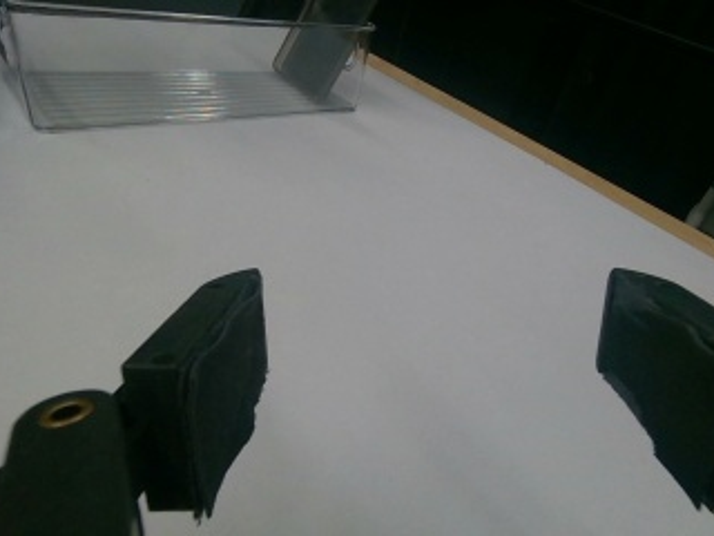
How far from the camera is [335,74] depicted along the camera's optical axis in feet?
1.372

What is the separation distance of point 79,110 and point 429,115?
0.984 ft

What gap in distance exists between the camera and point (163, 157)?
0.316 metres

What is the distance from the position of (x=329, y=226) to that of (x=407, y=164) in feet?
0.395

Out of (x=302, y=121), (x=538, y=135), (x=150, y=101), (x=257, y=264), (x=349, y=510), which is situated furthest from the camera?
(x=538, y=135)

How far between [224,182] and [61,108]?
11.3 centimetres

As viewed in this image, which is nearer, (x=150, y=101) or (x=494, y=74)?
(x=150, y=101)

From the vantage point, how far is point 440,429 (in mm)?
191

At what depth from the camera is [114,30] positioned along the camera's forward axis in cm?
29.8

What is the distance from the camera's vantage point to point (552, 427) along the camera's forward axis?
0.201 m

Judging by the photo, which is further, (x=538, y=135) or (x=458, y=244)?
(x=538, y=135)

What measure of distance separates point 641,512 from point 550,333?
93mm

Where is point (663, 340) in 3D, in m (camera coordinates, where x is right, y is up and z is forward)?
(0.050, -0.012, 0.075)

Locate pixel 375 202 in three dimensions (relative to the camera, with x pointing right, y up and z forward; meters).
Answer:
(0.013, 0.044, 0.323)

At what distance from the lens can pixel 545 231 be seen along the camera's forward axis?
0.337 m

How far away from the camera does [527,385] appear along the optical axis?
21.7 centimetres

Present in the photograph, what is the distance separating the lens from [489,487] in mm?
174

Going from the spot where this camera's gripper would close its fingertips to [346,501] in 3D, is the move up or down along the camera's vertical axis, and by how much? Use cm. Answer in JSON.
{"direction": "down", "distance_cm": 7.1}

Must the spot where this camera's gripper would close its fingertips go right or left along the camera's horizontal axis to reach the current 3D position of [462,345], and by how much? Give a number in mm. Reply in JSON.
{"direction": "right", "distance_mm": 35}

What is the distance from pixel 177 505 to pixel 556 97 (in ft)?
5.239

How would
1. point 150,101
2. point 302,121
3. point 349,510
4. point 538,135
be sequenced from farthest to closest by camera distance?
point 538,135, point 302,121, point 150,101, point 349,510

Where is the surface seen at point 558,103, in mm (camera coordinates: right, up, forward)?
(617, 501, 1437)

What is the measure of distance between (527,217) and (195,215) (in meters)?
0.227

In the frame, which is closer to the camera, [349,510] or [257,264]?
[349,510]

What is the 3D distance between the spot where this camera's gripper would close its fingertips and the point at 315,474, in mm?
91

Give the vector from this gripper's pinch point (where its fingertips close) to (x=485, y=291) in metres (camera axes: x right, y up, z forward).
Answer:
(0.055, -0.007, 0.156)

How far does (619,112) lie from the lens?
5.013 ft
